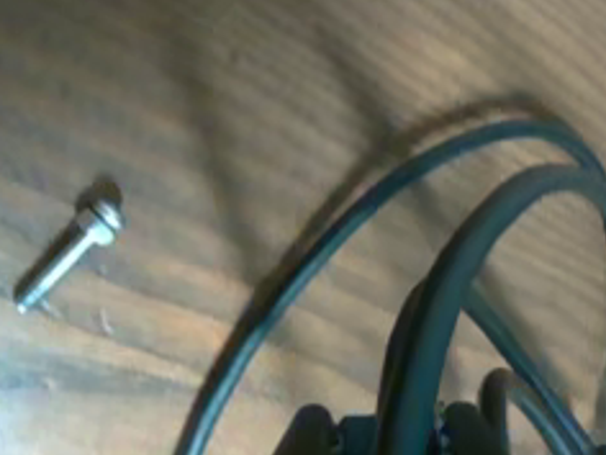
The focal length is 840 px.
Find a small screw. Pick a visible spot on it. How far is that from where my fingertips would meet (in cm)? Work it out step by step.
Where the fingertips would meet: at (375, 449), depth ≈ 9.5 cm
Small screw: at (96, 227), depth ≈ 14.4 cm
Ahead = object depth − fingertip depth = 14.4 − 9.5 = 4.9 cm
Right of the fingertips ≈ -4.9 cm
Down from the fingertips ≈ -2.1 cm
Distance = √(ahead² + right² + down²) = √(4.9² + (-4.9)² + (-2.1)²) = 7.2 cm
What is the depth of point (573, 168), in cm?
20.3
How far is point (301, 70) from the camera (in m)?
0.164
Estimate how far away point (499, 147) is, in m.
0.199
